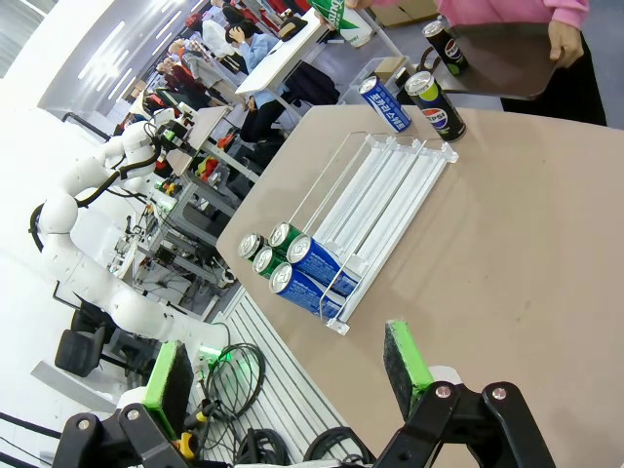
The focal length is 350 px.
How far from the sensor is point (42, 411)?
81.53 inches

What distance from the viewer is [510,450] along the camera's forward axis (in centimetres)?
7.3

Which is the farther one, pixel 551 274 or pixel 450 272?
pixel 450 272

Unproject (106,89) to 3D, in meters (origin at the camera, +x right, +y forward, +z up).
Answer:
(-2.728, 3.835, 2.034)

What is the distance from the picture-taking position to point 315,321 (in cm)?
65.6

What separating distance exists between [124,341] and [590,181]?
12.847ft

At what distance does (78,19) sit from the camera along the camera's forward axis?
3027 millimetres

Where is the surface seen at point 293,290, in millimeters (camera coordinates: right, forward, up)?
(-28, 537, -72)

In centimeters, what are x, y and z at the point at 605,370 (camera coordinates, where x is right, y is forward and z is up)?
(32.3, 27.4, -14.0)

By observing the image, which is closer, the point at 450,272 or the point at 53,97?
the point at 450,272

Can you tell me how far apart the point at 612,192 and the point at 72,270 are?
3.730 ft

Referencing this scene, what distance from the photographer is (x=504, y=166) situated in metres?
0.51

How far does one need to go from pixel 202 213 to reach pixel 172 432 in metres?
3.21

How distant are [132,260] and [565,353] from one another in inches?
101.69

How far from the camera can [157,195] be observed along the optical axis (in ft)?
8.45

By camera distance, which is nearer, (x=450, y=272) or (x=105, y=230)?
(x=450, y=272)

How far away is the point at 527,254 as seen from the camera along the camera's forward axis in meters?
0.42

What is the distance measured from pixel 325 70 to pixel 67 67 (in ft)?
10.87

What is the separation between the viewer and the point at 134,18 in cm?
358.3

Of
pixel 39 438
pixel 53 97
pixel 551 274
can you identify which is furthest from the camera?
pixel 53 97

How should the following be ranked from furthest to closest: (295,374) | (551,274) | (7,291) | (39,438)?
1. (7,291)
2. (39,438)
3. (295,374)
4. (551,274)

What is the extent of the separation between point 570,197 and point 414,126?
402 millimetres

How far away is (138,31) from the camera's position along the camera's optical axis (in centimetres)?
372.6
